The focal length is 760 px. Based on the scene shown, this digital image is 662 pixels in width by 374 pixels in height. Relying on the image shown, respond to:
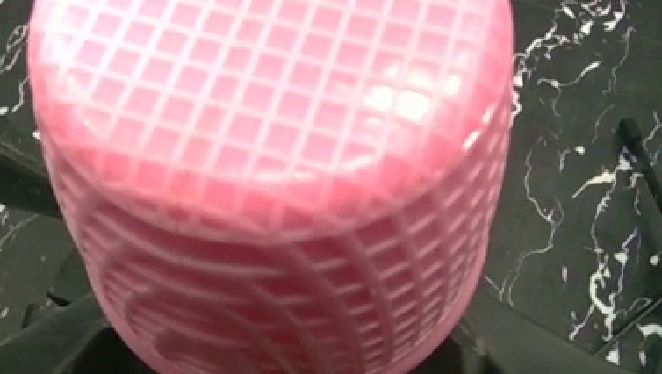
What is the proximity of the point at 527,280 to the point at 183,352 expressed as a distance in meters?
0.458

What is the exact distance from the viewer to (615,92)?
569 millimetres

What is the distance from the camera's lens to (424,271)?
0.216 feet

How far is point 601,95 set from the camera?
0.569 metres

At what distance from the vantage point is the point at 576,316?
495 mm

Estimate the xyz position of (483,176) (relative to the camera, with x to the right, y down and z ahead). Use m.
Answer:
(0.013, -0.001, 0.065)

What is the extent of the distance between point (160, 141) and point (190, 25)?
1.0 centimetres

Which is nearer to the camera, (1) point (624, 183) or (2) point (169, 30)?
(2) point (169, 30)

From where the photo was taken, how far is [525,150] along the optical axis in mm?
551

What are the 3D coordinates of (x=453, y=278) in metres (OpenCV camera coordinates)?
(0.012, 0.009, 0.073)

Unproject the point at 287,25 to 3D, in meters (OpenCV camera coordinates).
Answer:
(-0.004, -0.013, 0.060)

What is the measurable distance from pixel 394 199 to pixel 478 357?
37 mm

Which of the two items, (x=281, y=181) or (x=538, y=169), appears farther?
(x=538, y=169)

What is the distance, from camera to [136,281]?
2.60 inches

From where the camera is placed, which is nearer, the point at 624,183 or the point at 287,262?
the point at 287,262

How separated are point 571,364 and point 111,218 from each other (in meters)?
0.053

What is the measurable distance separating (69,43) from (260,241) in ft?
0.073

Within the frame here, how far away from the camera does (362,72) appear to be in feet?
0.190

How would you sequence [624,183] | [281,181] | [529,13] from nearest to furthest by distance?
[281,181] < [624,183] < [529,13]

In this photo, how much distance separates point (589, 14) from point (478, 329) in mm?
561

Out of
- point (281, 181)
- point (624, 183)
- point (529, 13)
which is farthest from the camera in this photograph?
point (529, 13)

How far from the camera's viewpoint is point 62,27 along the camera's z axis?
6.0cm

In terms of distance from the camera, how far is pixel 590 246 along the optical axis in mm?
516
